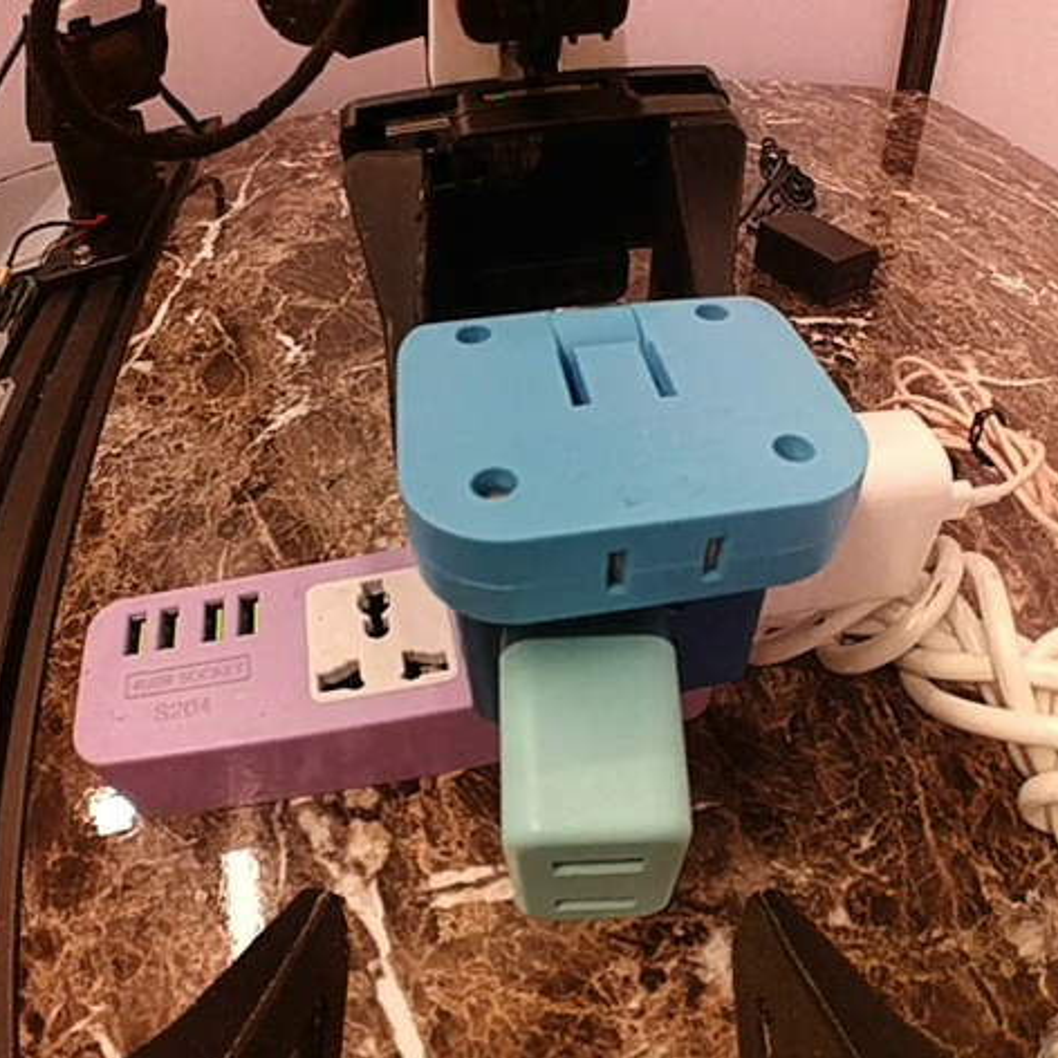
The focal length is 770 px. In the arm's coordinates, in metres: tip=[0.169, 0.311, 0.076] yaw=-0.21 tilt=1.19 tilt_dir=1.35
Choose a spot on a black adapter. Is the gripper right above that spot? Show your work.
Black adapter: at (819, 258)
Where the gripper would land: (545, 1002)
Gap right in the picture ≈ 0.127 m
Gap up in the picture ≈ 0.284 m
Picture right, in the arm's axes = (cos(yaw), sin(yaw)) = (cos(-0.21), sin(-0.21)) = (0.978, -0.208)
Picture up, in the arm's axes = (-sin(yaw), cos(yaw)) = (0.208, 0.978)
Move = gap right × picture right + gap up × picture up = 0.127 × (0.978, -0.208) + 0.284 × (0.208, 0.978) = (0.183, 0.251) m
Goal = tip + move = (0.169, 0.311) + (0.183, 0.251) = (0.352, 0.562) m
Distance to move = √(0.183² + 0.251²) = 0.311 m
Lined up (within 0.02 m)? 0.311 ≥ 0.02, so no
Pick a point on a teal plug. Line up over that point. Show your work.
Teal plug: at (590, 716)
Where the gripper would land: (545, 1002)
Gap right in the picture ≈ 0.007 m
Gap up in the picture ≈ 0.027 m
Picture right, in the arm's axes = (cos(yaw), sin(yaw)) = (cos(-0.21), sin(-0.21)) = (0.978, -0.208)
Picture up, in the arm's axes = (-sin(yaw), cos(yaw)) = (0.208, 0.978)
Move = gap right × picture right + gap up × picture up = 0.007 × (0.978, -0.208) + 0.027 × (0.208, 0.978) = (0.012, 0.025) m
Goal = tip + move = (0.169, 0.311) + (0.012, 0.025) = (0.181, 0.336) m
Distance to move = √(0.012² + 0.025²) = 0.028 m
Lined up already (within 0.02 m)? 0.028 ≥ 0.02, so no
